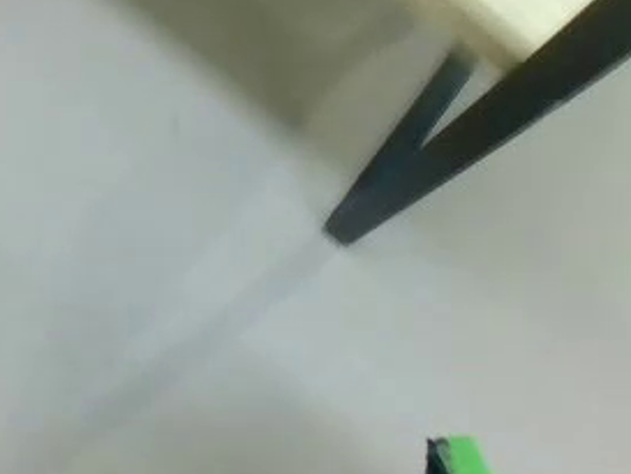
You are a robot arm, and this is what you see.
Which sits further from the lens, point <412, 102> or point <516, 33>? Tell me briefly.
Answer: Farther: point <412, 102>
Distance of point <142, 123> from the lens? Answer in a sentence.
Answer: I'd estimate 29.3 centimetres.
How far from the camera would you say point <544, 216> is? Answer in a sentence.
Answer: The camera is 32.4 centimetres from point <544, 216>.
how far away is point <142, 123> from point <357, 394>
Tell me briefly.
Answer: 12.4 centimetres or so.
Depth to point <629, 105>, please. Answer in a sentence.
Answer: I'd estimate 34.2 centimetres.
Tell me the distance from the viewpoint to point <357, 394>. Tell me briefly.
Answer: Roughly 29.8 centimetres from the viewpoint.
